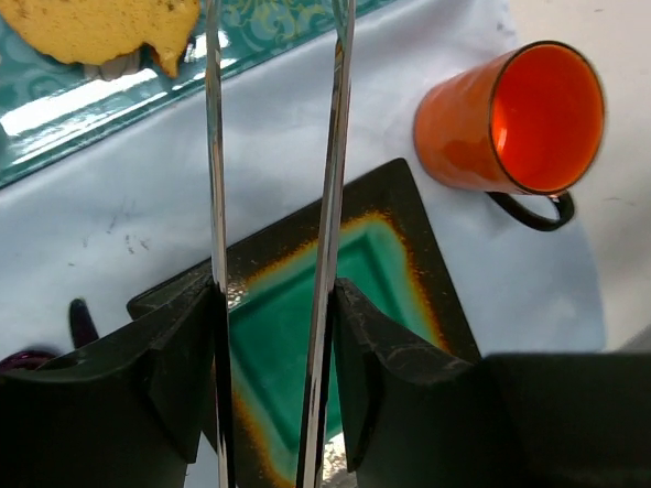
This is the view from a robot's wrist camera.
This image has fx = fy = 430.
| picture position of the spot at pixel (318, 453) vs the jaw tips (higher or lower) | lower |
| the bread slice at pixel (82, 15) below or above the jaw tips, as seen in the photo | above |
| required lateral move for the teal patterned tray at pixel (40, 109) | left |
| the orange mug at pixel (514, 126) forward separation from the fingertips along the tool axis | 18 cm |
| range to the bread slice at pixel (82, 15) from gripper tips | 18 cm |
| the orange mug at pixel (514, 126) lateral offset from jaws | right 17 cm |
